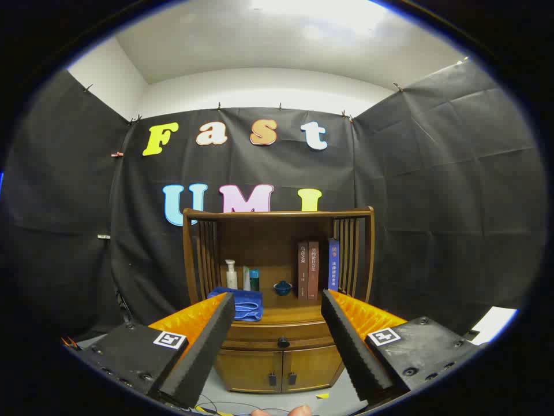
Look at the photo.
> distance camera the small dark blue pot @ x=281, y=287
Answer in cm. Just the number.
69.9
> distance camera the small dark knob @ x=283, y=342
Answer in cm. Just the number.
43.8
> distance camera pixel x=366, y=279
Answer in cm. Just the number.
48.8
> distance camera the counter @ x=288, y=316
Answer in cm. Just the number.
51.4
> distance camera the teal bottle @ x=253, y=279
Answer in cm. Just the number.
68.2
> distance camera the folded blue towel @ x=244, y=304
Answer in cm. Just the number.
51.1
